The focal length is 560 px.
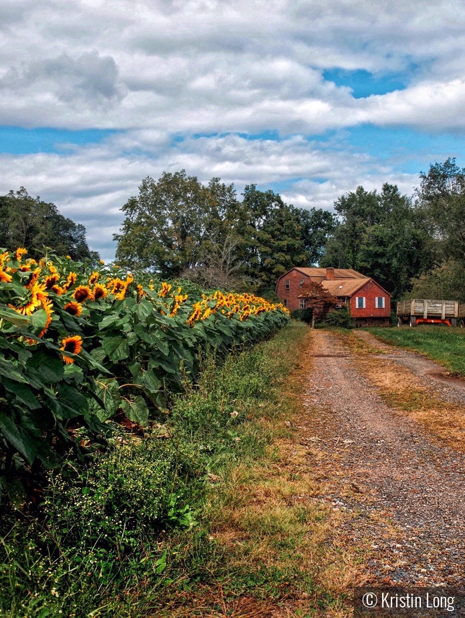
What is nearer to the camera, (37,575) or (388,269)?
(37,575)

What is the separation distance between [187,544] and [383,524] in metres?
1.38

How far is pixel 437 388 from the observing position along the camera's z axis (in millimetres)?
8812

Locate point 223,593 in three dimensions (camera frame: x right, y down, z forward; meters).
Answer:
(-0.04, 1.42, 2.77)

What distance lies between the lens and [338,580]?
2.94m

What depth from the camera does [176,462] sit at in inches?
153

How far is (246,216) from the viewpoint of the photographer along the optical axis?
188 feet

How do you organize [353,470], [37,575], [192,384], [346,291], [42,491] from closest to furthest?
[37,575] → [42,491] → [353,470] → [192,384] → [346,291]

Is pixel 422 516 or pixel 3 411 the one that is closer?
pixel 3 411

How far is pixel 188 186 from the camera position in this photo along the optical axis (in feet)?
168

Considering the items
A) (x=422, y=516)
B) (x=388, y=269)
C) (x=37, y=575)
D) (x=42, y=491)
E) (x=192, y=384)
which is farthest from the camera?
(x=388, y=269)

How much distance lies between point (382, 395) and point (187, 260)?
136ft

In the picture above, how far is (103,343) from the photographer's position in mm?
4848

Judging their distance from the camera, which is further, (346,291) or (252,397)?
(346,291)

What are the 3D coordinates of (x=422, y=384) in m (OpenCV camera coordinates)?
(3.14, 1.24, 9.21)

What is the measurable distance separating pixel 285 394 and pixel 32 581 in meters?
5.61

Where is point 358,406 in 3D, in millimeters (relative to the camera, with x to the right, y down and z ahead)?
(1691, 1305, 7469)

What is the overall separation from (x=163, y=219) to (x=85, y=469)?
48.1 m

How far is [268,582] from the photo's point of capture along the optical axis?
288cm

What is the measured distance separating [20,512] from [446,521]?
8.92ft

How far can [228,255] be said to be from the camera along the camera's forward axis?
41000mm

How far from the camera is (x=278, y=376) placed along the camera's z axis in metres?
8.84

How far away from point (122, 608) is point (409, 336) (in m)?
20.5
